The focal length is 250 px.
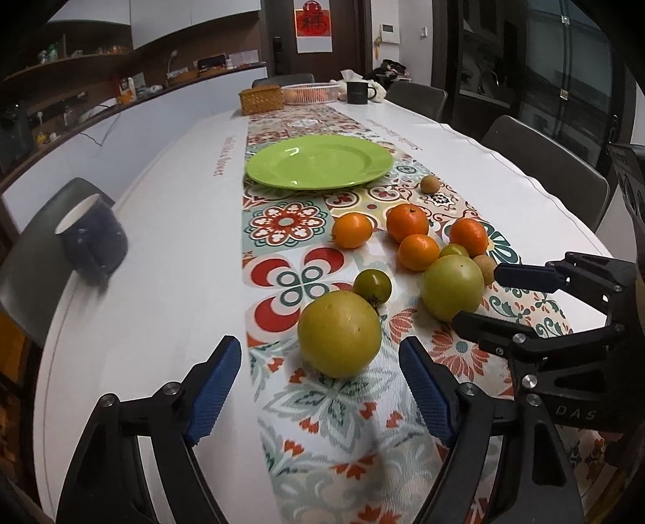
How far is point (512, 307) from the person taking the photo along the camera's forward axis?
172 millimetres

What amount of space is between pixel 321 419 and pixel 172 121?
85.67 inches

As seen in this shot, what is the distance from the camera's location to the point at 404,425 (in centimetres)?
12.4

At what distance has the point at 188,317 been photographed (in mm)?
186

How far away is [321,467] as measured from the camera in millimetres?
111

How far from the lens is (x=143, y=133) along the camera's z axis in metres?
1.11

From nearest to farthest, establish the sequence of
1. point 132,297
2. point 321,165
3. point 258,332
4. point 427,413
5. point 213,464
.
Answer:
point 427,413, point 213,464, point 258,332, point 132,297, point 321,165

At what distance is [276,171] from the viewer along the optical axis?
340 mm

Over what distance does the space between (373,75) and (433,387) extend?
2.52 meters

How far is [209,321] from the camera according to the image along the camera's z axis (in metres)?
0.18

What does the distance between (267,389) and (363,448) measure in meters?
0.07

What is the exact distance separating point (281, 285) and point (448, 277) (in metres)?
0.13

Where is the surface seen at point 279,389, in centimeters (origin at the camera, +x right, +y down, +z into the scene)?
(-2.6, 7.4, 14.5)

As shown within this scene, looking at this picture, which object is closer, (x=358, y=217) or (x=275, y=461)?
(x=275, y=461)

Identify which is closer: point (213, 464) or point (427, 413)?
point (427, 413)

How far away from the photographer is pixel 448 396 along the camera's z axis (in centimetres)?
6.5

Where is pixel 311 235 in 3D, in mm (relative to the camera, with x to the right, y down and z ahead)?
(-8, -39, 245)

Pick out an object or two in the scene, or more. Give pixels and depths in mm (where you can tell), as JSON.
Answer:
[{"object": "yellow-green fruit", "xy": [340, 333], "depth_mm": 125}, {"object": "mug", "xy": [92, 237]}, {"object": "empty green plate", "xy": [319, 161], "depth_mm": 363}]
